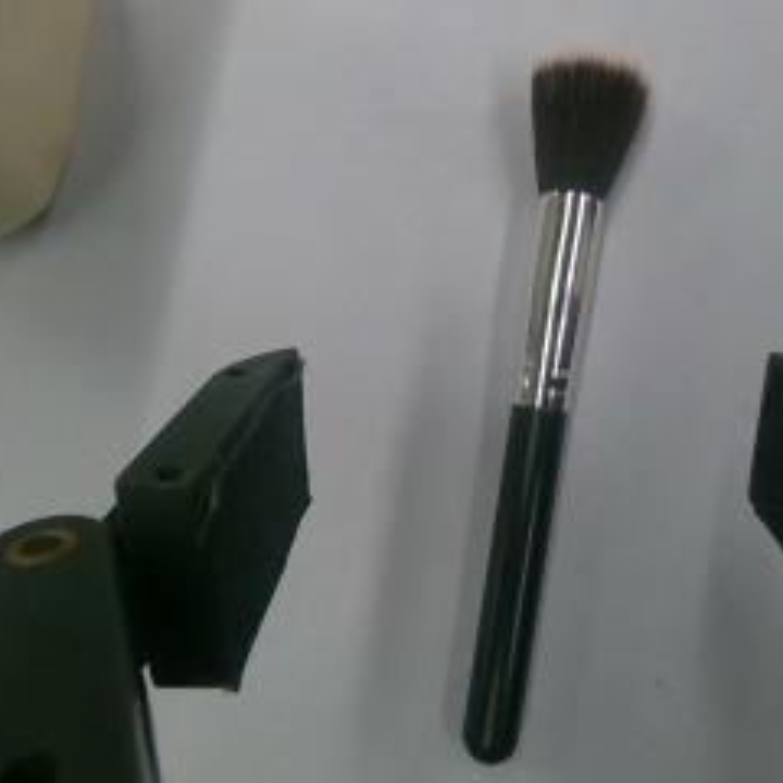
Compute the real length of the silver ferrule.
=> Approximately 4.7 cm.
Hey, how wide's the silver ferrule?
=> Approximately 1.3 cm.
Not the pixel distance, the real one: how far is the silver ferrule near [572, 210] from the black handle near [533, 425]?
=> Approximately 4.7 cm.
